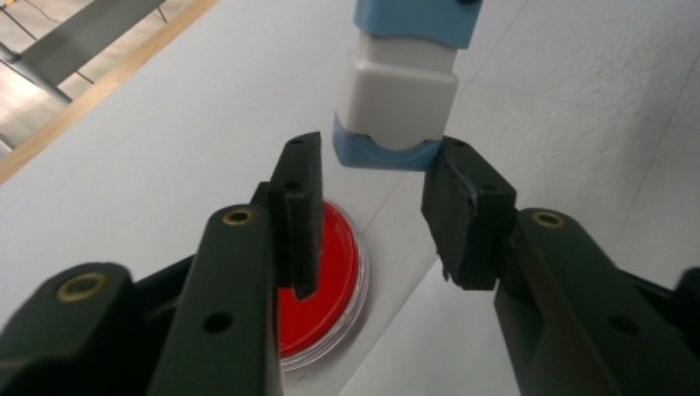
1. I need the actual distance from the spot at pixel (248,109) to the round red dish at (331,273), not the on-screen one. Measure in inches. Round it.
The distance separating the spot at pixel (248,109) and the round red dish at (331,273) is roughly 6 inches.
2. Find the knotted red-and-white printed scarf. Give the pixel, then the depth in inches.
I'd need a view that shows the knotted red-and-white printed scarf, and this one doesn't.
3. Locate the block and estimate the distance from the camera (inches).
(397,99), 4 inches
